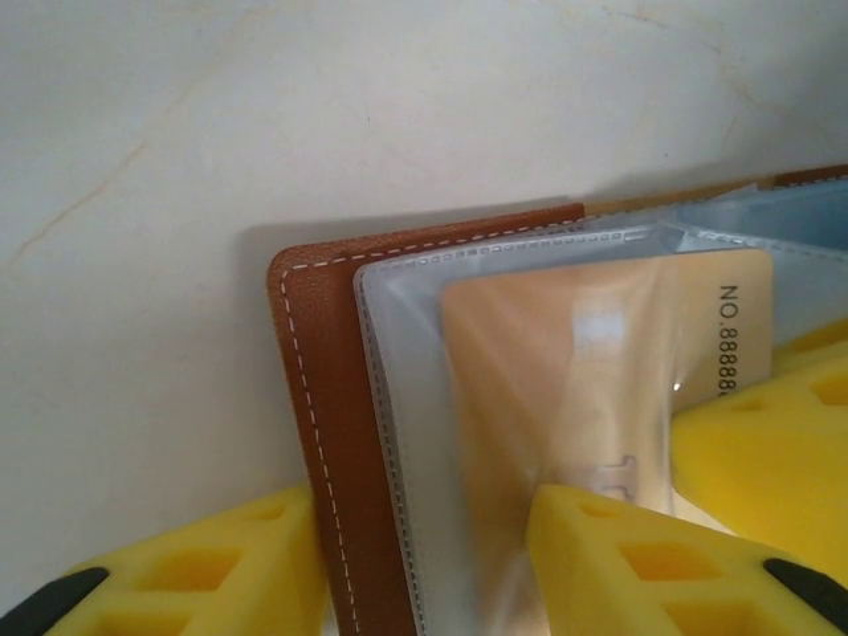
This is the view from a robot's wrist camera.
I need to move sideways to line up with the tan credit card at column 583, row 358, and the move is 2.6 centimetres to the right.
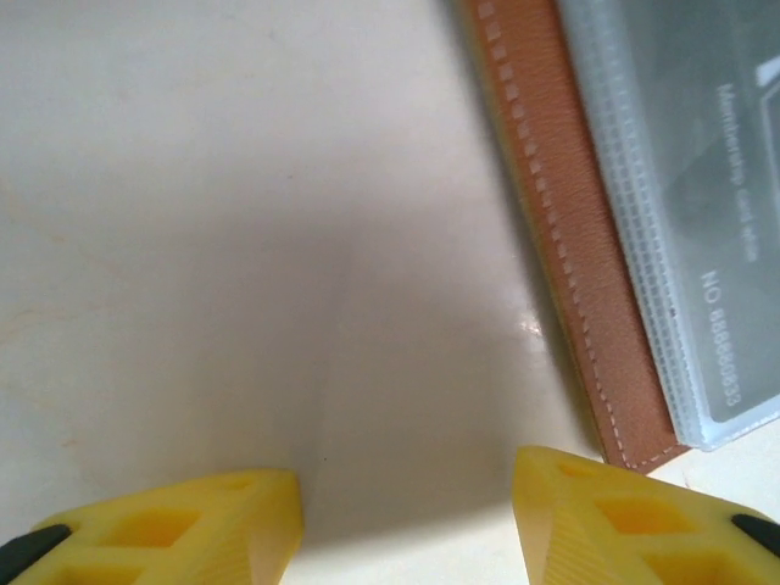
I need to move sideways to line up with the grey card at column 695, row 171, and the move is 4.9 centimetres to the right.
